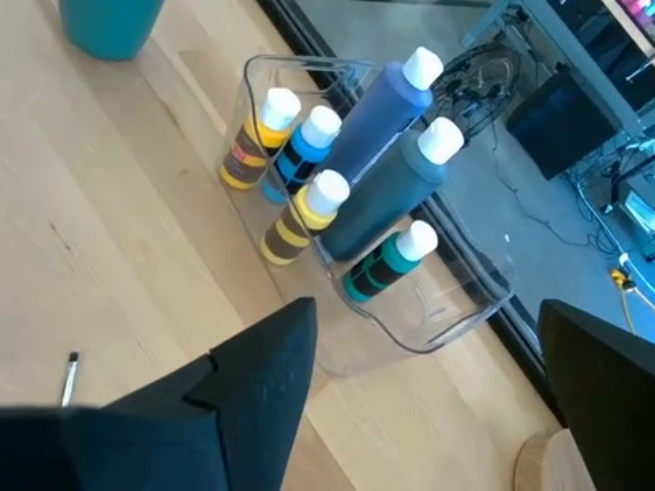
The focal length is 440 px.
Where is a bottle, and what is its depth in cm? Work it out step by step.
Location: (410, 175)
Opposite edges: (373, 170), (412, 209)
Apparent size = √((412 - 373)² + (209 - 170)²) = 55 px
Real size ≈ 4.3 cm
Distance from the camera = focal length · real size / apparent size = 440 · 4.3 / 55 = 34.4 cm
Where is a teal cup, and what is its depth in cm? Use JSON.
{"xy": [107, 25], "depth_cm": 34.8}
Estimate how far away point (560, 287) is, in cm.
222.1
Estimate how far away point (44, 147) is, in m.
0.315
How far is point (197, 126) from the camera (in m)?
0.400
